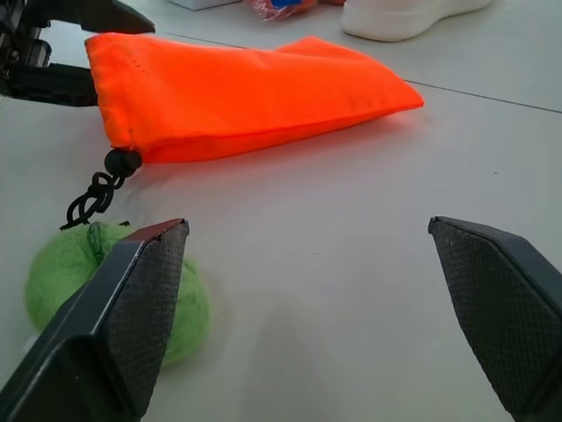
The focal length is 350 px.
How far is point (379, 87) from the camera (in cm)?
22.9
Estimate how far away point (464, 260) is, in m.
0.084
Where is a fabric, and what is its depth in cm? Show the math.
Position in the image: (176, 101)
Edge pixels: (98, 97), (422, 104)
Size in the image = √((422 - 98)² + (104 - 97)²) = 324 px
Real size ≈ 20.2 cm
Depth = focal length · real size / size in the image = 350 · 20.2 / 324 = 21.8 cm
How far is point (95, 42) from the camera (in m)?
0.208
